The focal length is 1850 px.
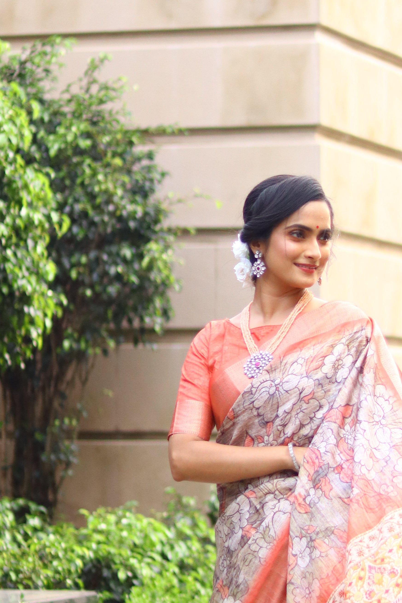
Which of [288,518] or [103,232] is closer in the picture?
[288,518]

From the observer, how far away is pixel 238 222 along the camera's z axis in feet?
35.9

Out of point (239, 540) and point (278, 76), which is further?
point (278, 76)

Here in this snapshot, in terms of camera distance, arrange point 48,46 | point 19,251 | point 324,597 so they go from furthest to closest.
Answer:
point 48,46 > point 19,251 > point 324,597

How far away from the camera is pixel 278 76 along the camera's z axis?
10.8m

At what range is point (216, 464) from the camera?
4397 millimetres

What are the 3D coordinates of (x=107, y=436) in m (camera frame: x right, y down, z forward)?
(-0.56, 0.81, 11.13)

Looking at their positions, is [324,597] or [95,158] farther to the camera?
[95,158]

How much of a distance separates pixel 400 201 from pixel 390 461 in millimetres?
7496

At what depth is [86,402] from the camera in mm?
11168

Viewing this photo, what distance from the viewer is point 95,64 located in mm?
10915

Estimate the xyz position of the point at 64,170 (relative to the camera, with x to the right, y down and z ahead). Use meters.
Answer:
(-0.77, -0.74, 10.48)

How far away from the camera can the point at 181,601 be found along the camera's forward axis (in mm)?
8847

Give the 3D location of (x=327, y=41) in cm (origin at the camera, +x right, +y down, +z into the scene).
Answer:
(74, -152, 1081)

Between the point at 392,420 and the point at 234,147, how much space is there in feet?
21.7

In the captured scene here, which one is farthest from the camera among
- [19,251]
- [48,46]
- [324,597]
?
[48,46]

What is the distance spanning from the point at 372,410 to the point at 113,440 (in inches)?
270

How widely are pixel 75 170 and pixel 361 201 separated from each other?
1.80 m

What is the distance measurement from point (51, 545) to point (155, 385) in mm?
1730

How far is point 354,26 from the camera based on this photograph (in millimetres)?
11150

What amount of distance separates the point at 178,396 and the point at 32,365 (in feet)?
21.1

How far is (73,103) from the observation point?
10.9 m

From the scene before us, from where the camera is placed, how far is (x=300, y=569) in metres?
4.25
